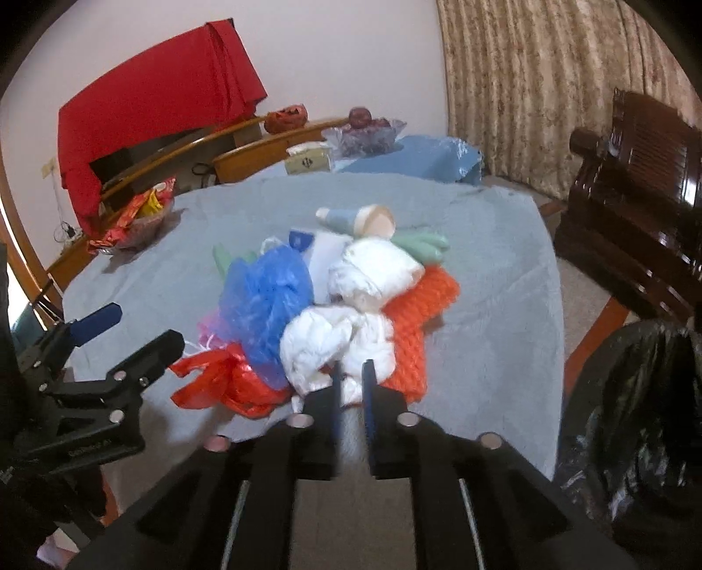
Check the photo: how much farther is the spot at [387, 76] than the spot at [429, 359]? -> 1361 millimetres
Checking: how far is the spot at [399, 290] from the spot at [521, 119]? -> 2233 millimetres
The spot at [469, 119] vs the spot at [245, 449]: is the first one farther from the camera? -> yes
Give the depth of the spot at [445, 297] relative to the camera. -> 186 millimetres
